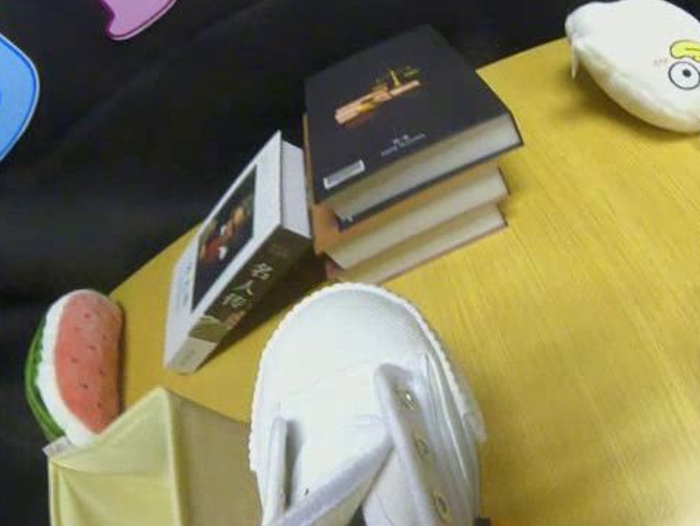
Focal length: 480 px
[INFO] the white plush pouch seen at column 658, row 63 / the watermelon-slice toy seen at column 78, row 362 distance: 78.4 cm
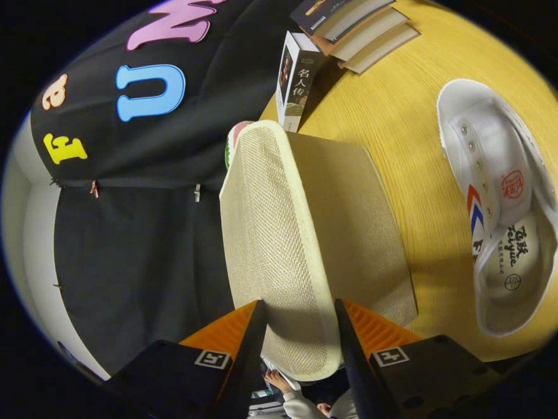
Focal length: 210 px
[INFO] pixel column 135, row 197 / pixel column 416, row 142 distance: 134.6 cm
